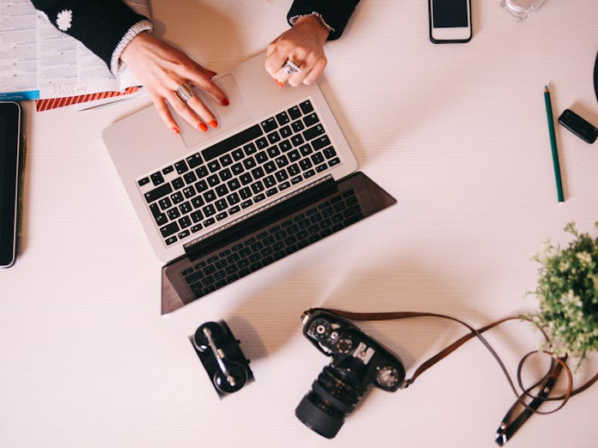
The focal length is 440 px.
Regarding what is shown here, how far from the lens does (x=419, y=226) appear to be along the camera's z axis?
776 millimetres

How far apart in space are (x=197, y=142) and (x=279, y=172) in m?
0.15

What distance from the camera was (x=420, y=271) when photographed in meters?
0.78

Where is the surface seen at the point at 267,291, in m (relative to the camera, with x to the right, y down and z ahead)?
(-0.06, 0.12, 0.78)

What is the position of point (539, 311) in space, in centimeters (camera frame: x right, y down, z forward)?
(41, 15, 77)

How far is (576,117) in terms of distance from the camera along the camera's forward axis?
0.77 metres

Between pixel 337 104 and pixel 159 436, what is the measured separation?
2.17 feet

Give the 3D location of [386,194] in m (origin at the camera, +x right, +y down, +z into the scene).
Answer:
(0.15, -0.05, 0.77)

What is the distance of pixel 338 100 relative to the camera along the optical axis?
0.79 m

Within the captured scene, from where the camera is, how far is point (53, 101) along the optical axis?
2.60 ft

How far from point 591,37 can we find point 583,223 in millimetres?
327

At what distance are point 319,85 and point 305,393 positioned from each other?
540 millimetres

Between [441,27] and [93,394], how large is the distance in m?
0.89

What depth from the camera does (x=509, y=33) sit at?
2.60 feet

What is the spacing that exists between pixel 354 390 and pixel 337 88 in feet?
1.69

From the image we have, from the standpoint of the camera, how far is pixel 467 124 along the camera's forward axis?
784 millimetres

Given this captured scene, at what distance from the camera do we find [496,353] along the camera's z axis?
77 cm

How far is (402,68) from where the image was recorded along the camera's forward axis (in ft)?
2.60
